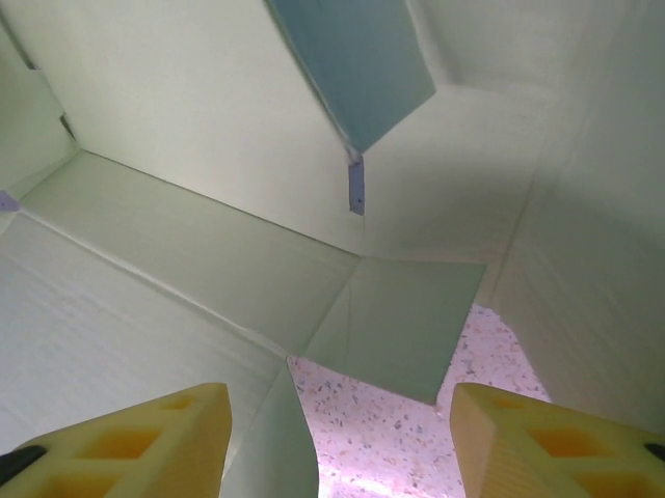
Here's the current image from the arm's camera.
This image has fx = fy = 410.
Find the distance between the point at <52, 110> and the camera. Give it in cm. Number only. 16
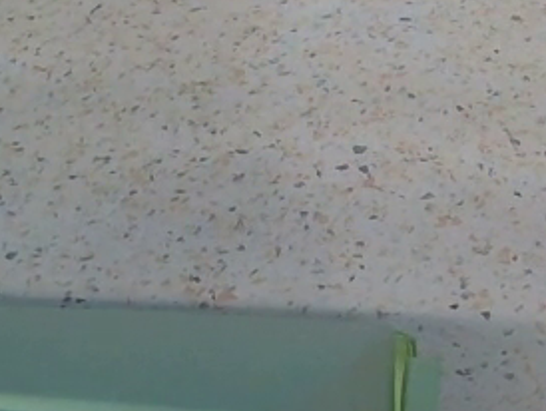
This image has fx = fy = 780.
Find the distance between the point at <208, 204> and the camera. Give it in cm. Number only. 24
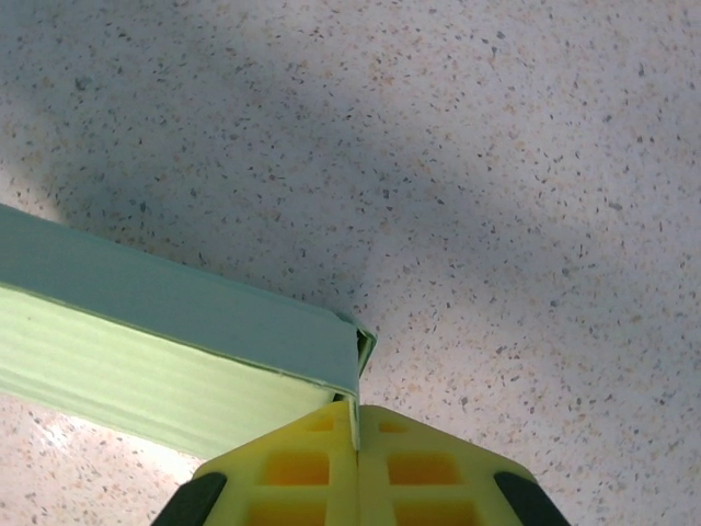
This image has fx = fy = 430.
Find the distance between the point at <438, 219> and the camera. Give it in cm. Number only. 22
